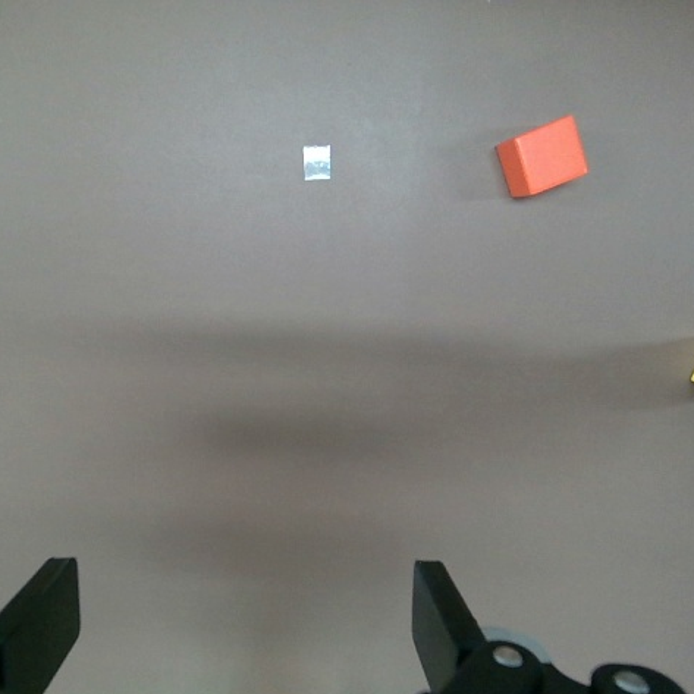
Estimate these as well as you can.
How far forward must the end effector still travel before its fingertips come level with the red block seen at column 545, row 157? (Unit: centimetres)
The forward distance from the fingertips along the gripper's axis to the red block seen at column 545, row 157 is 32.1 cm.

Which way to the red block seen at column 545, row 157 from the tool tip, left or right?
Relative to the end effector, the red block seen at column 545, row 157 falls on the right.

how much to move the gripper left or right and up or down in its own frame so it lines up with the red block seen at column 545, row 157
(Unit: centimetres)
The in-plane displacement from the gripper axis to the red block seen at column 545, row 157 amounts to 22.6 cm right and 20.1 cm up.

